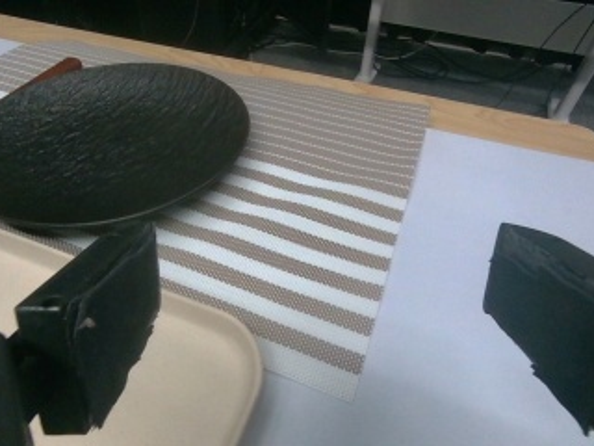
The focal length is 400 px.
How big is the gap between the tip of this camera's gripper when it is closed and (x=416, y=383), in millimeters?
123

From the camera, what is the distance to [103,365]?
0.223 feet

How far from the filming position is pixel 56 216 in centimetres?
23.7

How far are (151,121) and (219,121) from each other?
6.0 cm

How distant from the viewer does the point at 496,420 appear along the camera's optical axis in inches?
7.45

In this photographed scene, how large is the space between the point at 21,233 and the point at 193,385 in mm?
158

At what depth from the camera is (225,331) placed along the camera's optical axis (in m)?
0.203

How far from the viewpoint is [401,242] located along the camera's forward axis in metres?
0.262

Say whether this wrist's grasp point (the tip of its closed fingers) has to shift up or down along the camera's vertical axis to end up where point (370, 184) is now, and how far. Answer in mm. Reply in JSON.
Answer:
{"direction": "up", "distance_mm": 37}

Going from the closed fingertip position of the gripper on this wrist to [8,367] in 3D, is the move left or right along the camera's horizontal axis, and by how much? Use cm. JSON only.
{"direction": "left", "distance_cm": 4.5}

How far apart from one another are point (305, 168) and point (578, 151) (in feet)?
0.851

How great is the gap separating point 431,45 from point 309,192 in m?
1.917

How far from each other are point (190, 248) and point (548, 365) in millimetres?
207

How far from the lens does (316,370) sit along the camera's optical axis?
20.0 centimetres

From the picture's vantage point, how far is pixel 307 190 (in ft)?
0.956

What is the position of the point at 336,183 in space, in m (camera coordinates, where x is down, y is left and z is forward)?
(-0.029, -0.029, 0.300)

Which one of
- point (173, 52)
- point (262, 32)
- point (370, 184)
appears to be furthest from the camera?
point (262, 32)

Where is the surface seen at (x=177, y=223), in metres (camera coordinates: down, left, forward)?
(0.001, 0.079, 0.263)

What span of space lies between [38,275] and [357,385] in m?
0.187

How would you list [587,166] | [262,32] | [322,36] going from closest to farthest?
[587,166] → [322,36] → [262,32]

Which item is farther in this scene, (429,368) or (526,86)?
(526,86)

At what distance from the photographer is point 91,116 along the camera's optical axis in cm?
32.9

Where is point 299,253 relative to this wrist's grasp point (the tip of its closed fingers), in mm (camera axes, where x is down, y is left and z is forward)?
(10, 3, 139)

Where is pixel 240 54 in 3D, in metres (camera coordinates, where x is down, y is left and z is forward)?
(-0.742, 0.251, 1.768)

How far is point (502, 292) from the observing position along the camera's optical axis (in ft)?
0.282

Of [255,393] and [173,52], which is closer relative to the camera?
[255,393]

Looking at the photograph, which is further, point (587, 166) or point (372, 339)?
point (587, 166)
